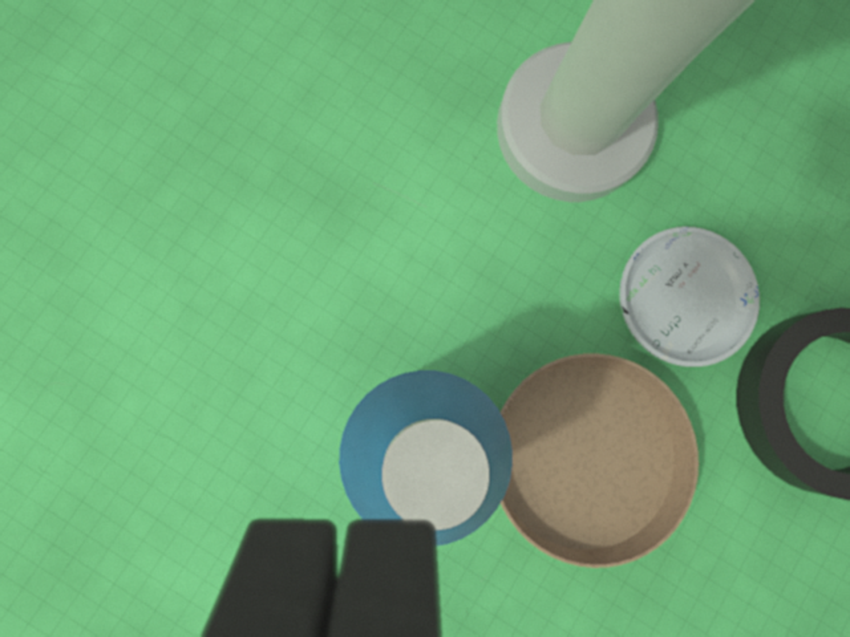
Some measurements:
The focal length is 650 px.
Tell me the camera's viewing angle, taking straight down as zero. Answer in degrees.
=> 7 degrees
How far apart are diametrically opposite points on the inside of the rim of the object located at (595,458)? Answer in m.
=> 0.11 m
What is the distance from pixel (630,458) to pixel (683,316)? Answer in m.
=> 0.09 m
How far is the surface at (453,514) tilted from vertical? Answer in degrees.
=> 90 degrees
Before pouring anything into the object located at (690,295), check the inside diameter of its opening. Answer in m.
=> 0.07 m
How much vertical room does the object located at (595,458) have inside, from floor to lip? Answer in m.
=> 0.02 m
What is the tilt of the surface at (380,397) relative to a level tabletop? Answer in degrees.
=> 63 degrees
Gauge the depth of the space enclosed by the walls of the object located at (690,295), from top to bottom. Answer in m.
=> 0.01 m
